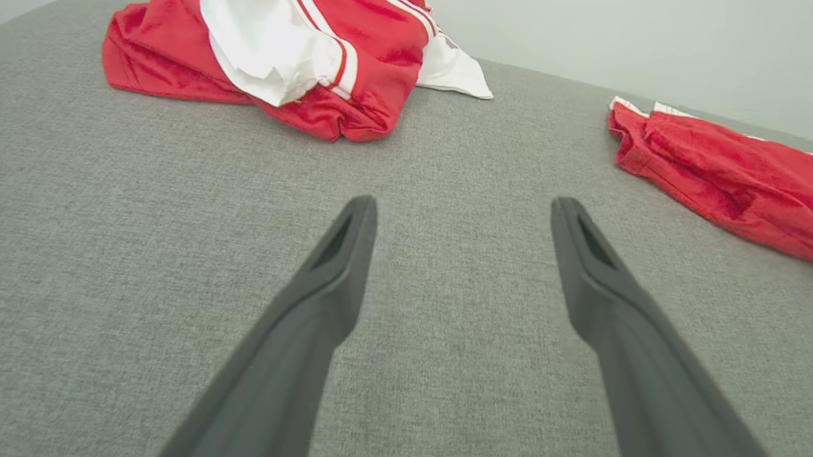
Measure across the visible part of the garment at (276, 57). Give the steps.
Actual size ≈ 24.1 cm
Edges: (115, 86), (439, 28)
Size in the image = sqrt((439 - 115)^2 + (86 - 28)^2) = 329 px
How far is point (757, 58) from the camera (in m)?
0.649
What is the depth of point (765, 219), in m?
0.296
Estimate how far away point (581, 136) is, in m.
0.365
